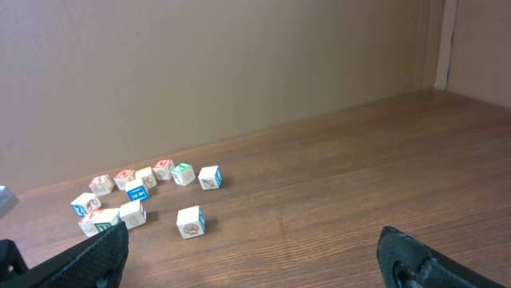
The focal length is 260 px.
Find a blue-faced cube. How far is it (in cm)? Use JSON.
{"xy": [85, 203], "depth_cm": 45.4}
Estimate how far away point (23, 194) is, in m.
0.60
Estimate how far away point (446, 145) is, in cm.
42.5
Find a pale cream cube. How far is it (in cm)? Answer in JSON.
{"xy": [133, 215], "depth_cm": 39.6}
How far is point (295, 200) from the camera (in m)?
0.38
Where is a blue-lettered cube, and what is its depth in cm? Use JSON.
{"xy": [210, 175], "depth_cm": 44.4}
